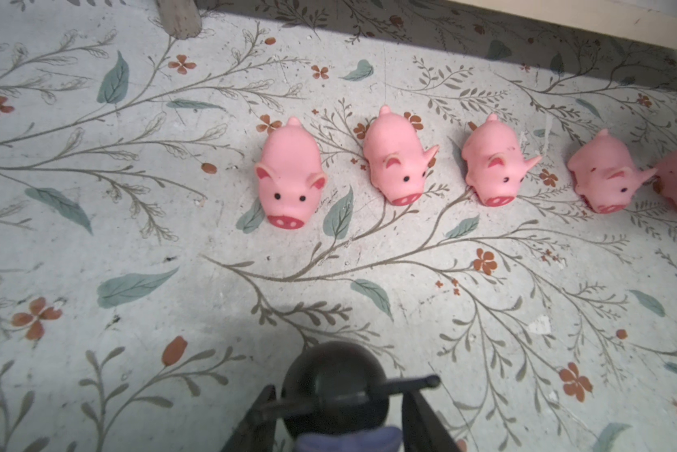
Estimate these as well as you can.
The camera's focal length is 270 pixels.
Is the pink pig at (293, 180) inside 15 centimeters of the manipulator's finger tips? yes
